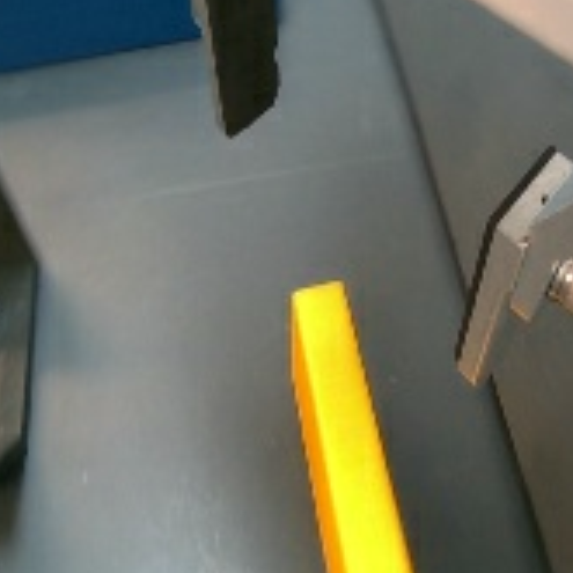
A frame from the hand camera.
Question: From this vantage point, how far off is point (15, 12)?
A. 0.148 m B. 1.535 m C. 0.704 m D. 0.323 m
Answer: D

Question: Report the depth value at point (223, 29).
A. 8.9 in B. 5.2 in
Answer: B

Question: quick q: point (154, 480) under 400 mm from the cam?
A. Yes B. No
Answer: A

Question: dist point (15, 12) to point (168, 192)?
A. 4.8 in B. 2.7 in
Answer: A

